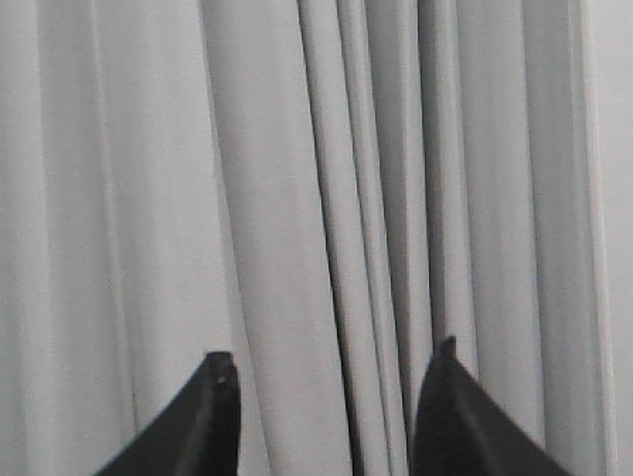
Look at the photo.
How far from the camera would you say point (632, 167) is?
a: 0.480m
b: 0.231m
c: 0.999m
c: 0.999m
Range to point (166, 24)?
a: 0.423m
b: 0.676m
b: 0.676m
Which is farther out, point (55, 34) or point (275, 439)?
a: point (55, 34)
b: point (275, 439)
b: point (275, 439)
